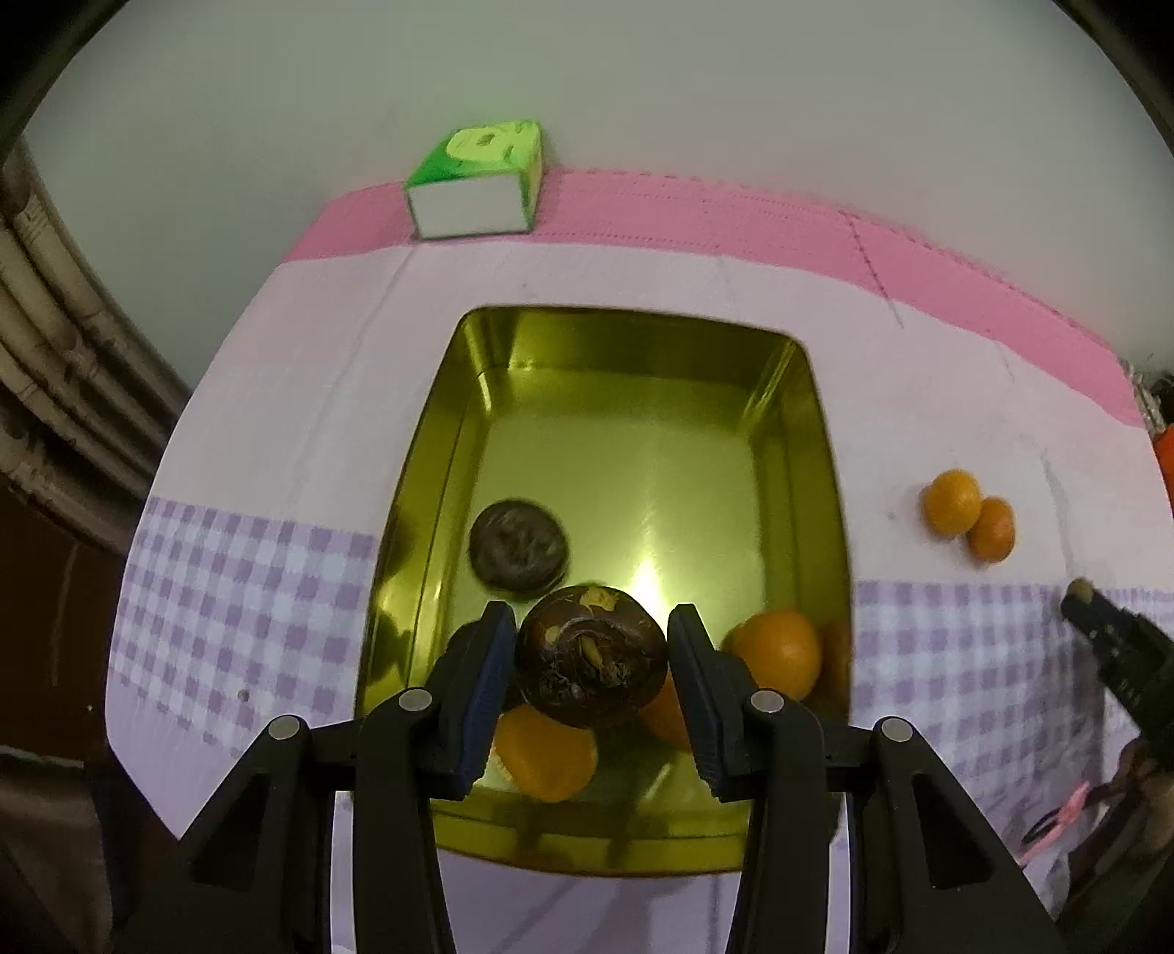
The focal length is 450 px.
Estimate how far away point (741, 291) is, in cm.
28.1
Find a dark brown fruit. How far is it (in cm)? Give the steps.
Pixel: (515, 541)
Edge pixels: (469, 544), (567, 551)
Size in pixels = √((567 − 469)² + (551 − 544)²) = 98 px
True size ≈ 4.1 cm
Depth = focal length × true size ÷ size in pixels = 450 × 4.1 ÷ 98 = 18.8 cm
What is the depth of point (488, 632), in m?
0.094
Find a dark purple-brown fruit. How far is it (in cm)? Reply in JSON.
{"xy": [593, 657], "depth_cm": 10.4}
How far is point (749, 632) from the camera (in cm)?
16.3
